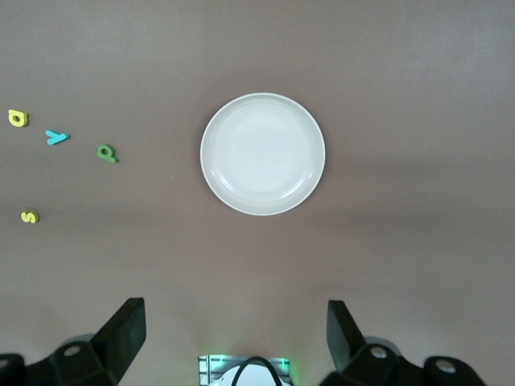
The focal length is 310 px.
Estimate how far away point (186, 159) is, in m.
0.523
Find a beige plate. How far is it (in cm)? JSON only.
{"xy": [261, 154], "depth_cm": 51.2}
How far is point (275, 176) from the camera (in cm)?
52.4
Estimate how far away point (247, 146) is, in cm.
50.8
